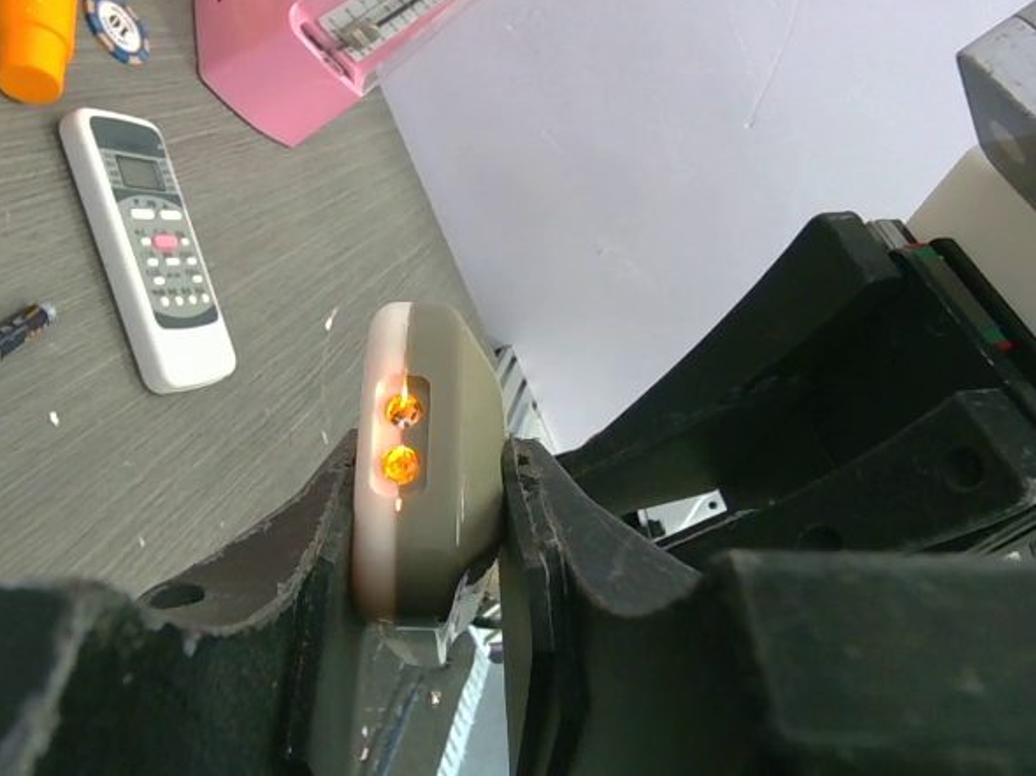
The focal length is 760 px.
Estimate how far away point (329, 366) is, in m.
0.49
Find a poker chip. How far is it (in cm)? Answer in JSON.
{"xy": [116, 25], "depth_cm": 39.5}
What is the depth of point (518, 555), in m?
0.10
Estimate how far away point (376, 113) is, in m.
0.70
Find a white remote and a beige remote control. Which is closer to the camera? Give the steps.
White remote: pixel (146, 250), depth ≈ 34.4 cm
Beige remote control: pixel (427, 443), depth ≈ 10.8 cm
Compare the depths: 10.8 < 34.4
Closer: beige remote control
